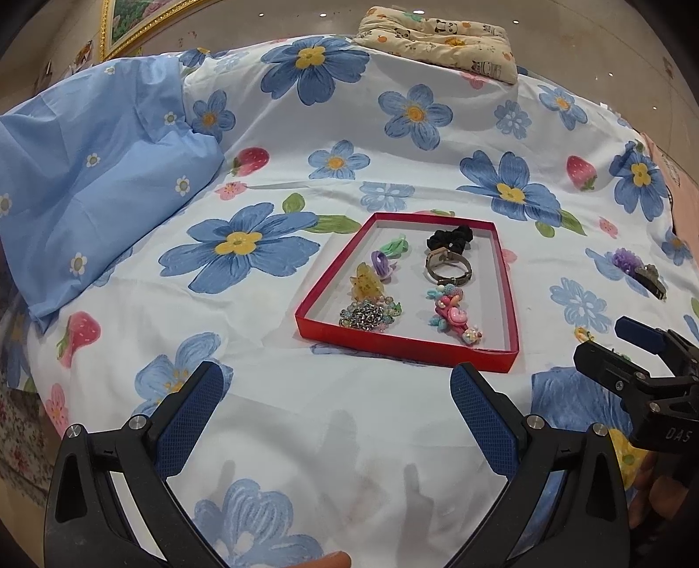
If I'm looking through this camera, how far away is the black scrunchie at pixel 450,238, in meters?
0.383 metres.

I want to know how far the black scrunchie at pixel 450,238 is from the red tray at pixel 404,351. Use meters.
0.225 metres.

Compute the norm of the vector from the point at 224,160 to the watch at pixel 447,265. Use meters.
0.662 metres.

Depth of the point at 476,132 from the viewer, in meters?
0.551 metres.

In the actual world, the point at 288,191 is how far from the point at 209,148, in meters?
0.300 metres.

